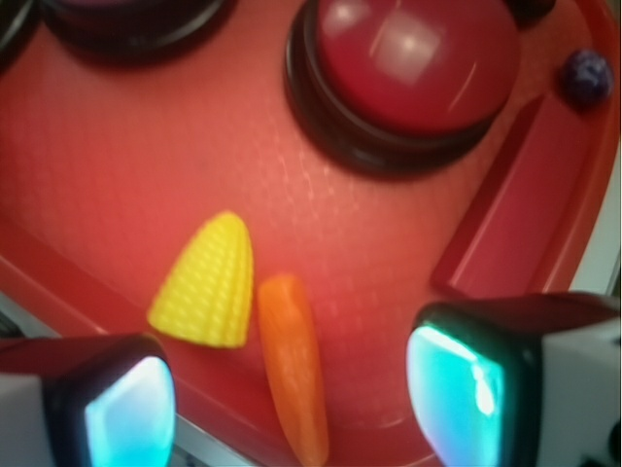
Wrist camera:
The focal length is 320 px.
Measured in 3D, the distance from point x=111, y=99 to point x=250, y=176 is 6 cm.
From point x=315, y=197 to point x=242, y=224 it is 3 cm.
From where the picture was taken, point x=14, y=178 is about 11 cm away.
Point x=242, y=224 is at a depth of 11 cm.
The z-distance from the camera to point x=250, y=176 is 12 cm.
